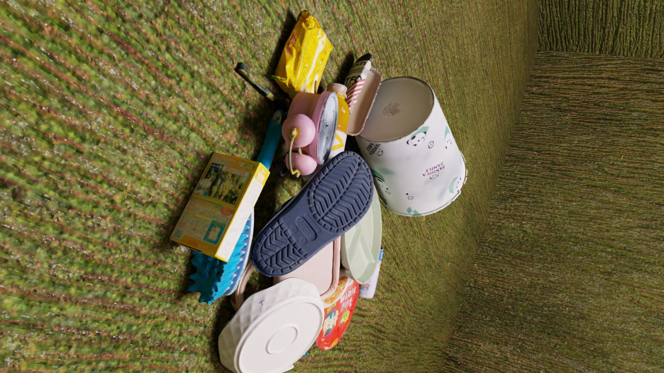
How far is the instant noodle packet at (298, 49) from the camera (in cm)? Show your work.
Edges: (319, 24), (289, 96)
Real size ≈ 12.9 cm
Size in the image = sqrt((319 - 289)^2 + (96 - 24)^2) = 78 px
Focal length ≈ 480 px
Depth = focal length * real size / size in the image = 480 * 12.9 / 78 = 79.4 cm
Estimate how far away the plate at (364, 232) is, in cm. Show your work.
Edges: (374, 191), (373, 273)
Real size ≈ 17.5 cm
Size in the image = sqrt((374 - 373)^2 + (273 - 191)^2) = 82 px
Depth = focal length * real size / size in the image = 480 * 17.5 / 82 = 102.4 cm
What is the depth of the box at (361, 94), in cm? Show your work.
Edges: (372, 57), (347, 127)
Real size ≈ 14.9 cm
Size in the image = sqrt((372 - 347)^2 + (127 - 57)^2) = 74 px
Depth = focal length * real size / size in the image = 480 * 14.9 / 74 = 96.6 cm
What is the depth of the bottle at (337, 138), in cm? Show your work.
Edges: (335, 82), (308, 180)
Real size ≈ 18.6 cm
Size in the image = sqrt((335 - 308)^2 + (180 - 82)^2) = 102 px
Depth = focal length * real size / size in the image = 480 * 18.6 / 102 = 87.5 cm
